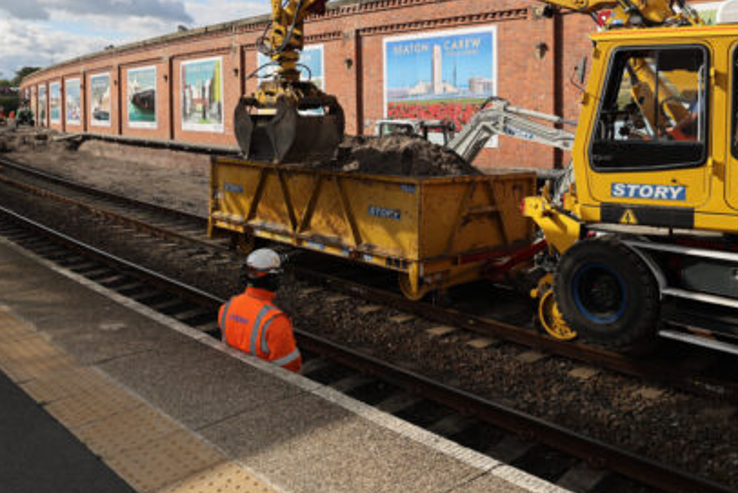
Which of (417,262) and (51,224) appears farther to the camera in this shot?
(51,224)

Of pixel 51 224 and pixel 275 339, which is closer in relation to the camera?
pixel 275 339

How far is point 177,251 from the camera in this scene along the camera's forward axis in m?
10.9

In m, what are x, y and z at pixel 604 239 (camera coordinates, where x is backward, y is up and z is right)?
(-5.99, 0.09, 2.10)

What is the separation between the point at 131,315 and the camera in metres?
7.76

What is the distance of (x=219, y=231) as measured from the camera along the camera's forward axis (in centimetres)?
1111

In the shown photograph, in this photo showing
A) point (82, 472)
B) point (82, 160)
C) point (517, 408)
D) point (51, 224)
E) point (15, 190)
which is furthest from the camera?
point (82, 160)

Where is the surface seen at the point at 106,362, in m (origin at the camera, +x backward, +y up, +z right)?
(-6.34, -0.97, -2.30)

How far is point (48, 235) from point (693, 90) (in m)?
10.4

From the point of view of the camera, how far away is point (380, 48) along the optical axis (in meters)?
17.9

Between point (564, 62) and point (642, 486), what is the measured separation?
1095cm

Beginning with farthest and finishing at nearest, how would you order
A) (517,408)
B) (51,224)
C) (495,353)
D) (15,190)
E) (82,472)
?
(15,190) → (51,224) → (495,353) → (517,408) → (82,472)

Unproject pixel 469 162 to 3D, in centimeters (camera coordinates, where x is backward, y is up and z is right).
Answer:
(-872, 112, 133)

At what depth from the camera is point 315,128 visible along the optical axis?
8.97m

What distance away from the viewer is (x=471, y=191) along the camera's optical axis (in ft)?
25.2

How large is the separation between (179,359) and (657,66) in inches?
194

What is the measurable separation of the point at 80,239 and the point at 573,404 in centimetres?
922

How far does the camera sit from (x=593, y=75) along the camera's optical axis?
19.1 ft

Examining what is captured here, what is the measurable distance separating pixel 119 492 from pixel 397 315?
400 centimetres

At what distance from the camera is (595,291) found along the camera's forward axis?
6229 mm

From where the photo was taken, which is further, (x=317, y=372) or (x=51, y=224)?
(x=51, y=224)

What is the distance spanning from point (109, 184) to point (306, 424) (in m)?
16.7

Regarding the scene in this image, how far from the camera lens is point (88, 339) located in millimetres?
6968
